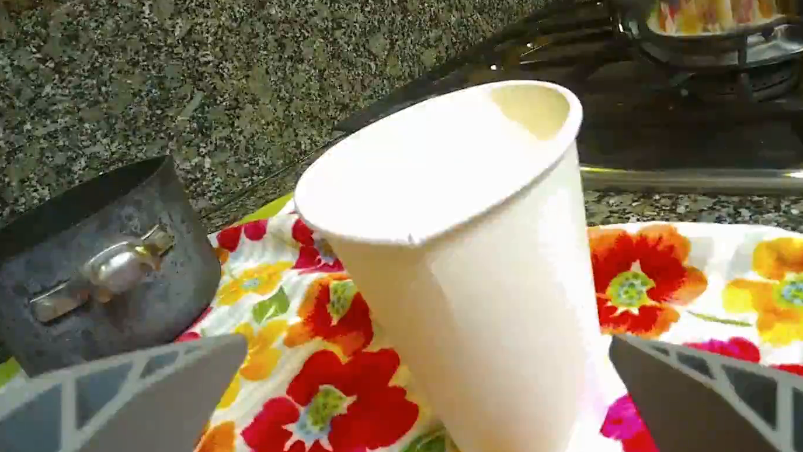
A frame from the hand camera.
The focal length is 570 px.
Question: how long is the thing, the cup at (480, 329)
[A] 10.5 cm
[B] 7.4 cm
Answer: A

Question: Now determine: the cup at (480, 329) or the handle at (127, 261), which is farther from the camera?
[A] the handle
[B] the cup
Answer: A

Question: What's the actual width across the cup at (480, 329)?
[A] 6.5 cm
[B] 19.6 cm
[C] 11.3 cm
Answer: A

